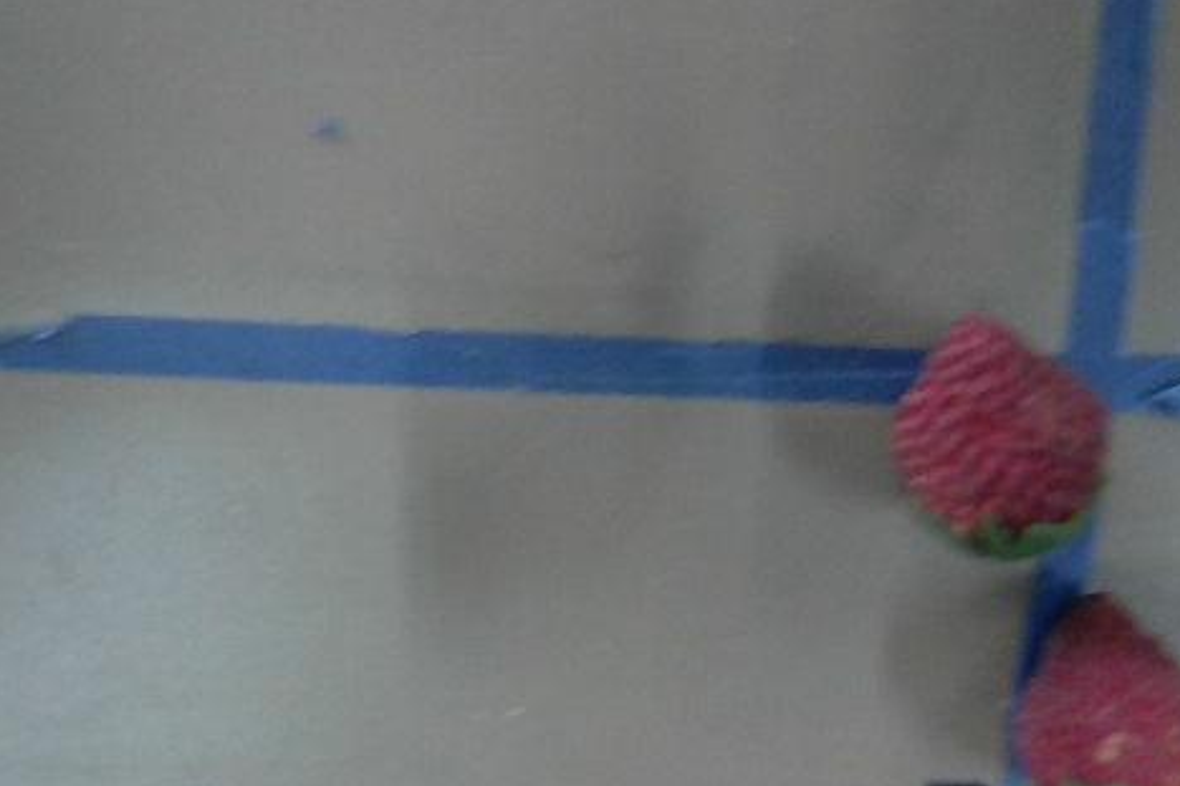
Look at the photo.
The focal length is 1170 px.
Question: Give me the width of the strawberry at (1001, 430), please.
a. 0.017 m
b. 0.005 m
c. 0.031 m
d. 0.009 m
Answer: c

